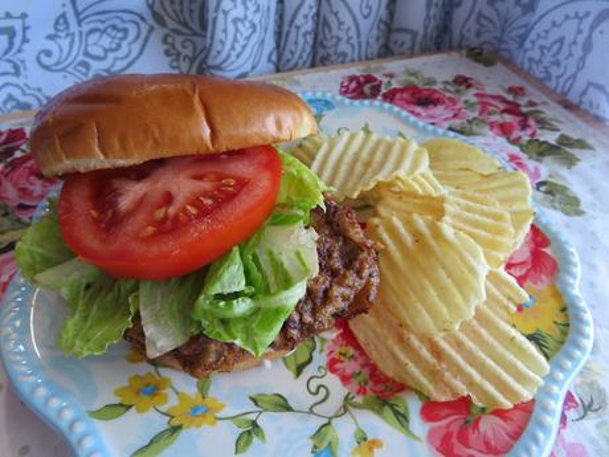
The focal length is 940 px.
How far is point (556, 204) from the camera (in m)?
0.441
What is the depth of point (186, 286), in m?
0.334
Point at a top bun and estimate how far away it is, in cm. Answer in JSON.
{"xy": [160, 119], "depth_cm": 31.5}
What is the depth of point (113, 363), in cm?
34.1
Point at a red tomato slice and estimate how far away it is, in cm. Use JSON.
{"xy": [167, 212], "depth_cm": 32.0}
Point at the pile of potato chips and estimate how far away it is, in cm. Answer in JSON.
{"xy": [438, 261], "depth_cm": 35.4}
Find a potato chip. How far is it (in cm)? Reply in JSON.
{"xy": [458, 353], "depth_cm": 34.4}
